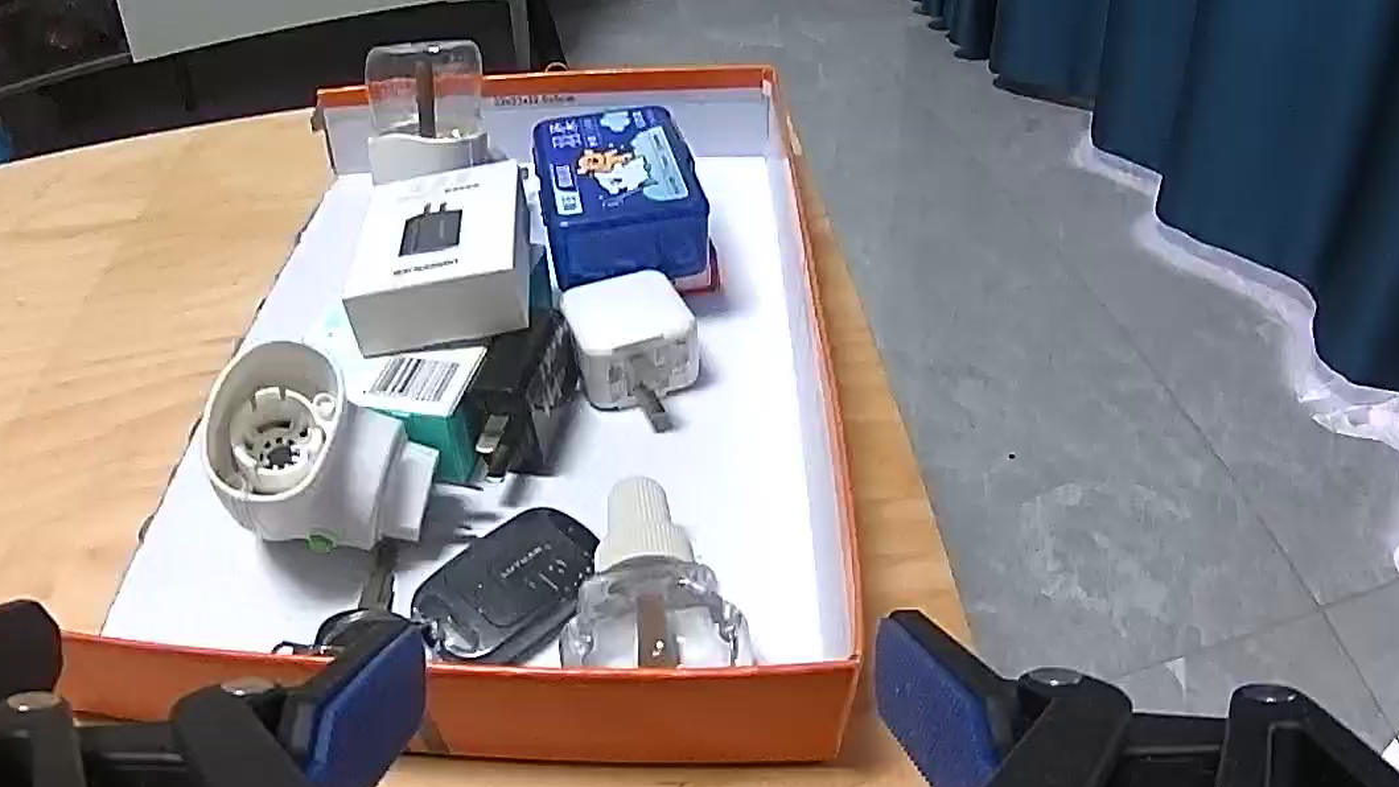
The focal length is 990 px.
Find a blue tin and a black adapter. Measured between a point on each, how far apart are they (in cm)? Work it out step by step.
Blue tin: at (625, 200), depth ≈ 34.6 cm
Black adapter: at (533, 404), depth ≈ 31.1 cm
Offset across the image ≈ 7.8 cm
Depth offset = 34.6 - 31.1 = 3.5 cm
Total distance = √(offset across the image² + depth offset²) = √(7.8² + 3.5²) = 8.5 cm
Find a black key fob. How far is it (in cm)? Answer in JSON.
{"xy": [506, 582], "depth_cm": 25.8}
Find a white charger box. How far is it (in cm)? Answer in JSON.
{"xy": [447, 266], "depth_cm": 31.3}
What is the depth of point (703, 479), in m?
0.308
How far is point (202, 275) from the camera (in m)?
0.421
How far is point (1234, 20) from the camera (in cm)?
88.6
